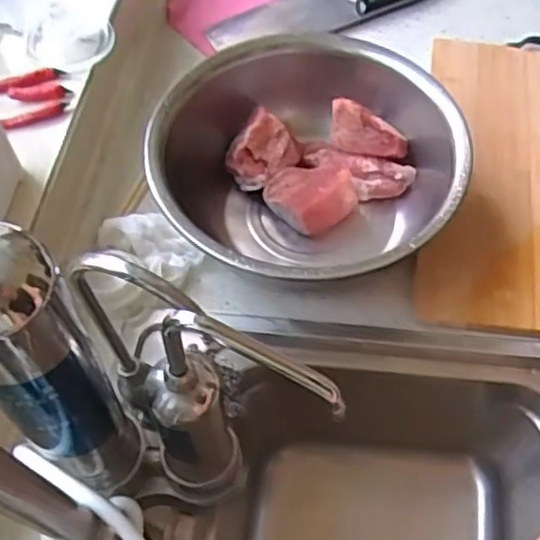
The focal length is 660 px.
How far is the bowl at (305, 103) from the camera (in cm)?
61.2
